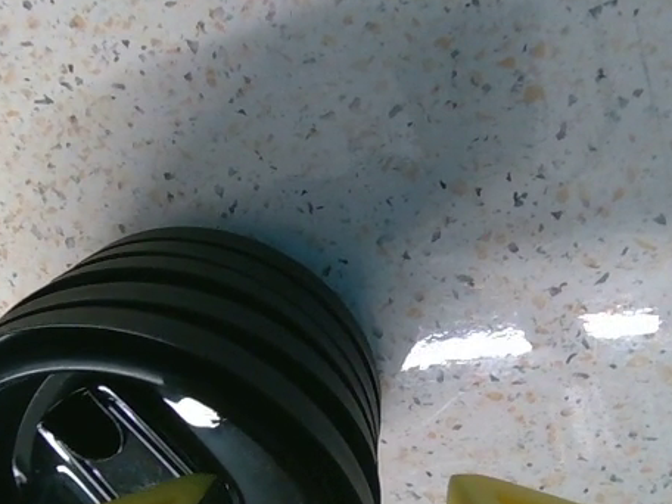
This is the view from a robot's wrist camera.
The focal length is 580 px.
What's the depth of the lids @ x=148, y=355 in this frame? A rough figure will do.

around 8 cm

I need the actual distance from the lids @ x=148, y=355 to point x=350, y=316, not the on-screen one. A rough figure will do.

around 7 cm

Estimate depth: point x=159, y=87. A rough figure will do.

around 14 cm

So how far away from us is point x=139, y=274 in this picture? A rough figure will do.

around 11 cm

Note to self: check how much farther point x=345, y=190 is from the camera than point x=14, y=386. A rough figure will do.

around 4 cm

